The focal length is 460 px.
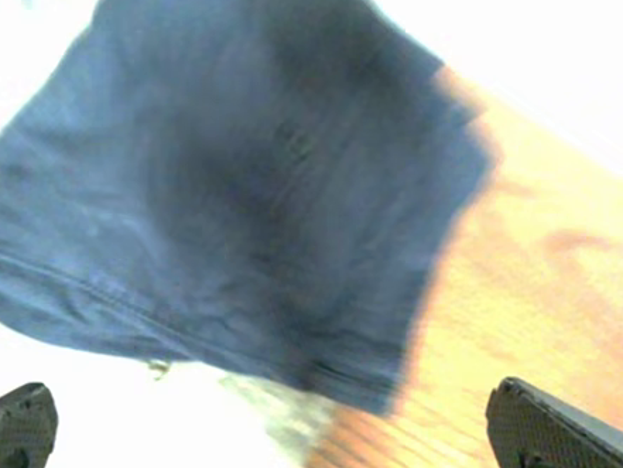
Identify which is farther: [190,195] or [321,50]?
[321,50]

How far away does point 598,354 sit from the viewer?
40.4cm

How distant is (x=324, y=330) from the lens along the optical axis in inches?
11.88

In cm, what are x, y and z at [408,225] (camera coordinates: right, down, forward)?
(6.4, -0.6, 31.1)

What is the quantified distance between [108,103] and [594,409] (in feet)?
1.450

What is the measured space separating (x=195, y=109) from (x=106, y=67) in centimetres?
6.2

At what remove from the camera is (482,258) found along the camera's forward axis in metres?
0.390

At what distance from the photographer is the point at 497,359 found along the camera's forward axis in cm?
37.7

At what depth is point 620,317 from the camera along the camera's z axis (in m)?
0.417

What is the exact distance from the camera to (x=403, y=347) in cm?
30.2

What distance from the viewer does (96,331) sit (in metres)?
0.287

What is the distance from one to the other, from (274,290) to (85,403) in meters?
0.145

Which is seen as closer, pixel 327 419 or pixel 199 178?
pixel 199 178

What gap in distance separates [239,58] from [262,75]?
0.019m

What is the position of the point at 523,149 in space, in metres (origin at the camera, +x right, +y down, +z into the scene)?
(0.185, -0.074, 0.420)

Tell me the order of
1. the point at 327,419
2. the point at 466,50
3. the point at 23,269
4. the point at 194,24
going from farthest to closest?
the point at 466,50 → the point at 327,419 → the point at 194,24 → the point at 23,269

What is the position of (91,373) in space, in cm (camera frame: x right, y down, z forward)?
(-14.6, 9.2, 28.9)

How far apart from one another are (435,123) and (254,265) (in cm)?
15.7

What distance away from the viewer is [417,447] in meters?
0.346

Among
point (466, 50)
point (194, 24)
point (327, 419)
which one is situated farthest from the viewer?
point (466, 50)

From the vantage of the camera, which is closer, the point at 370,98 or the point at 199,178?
the point at 199,178

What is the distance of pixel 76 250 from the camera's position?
28.1 cm

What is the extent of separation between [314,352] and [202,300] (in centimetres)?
8.2
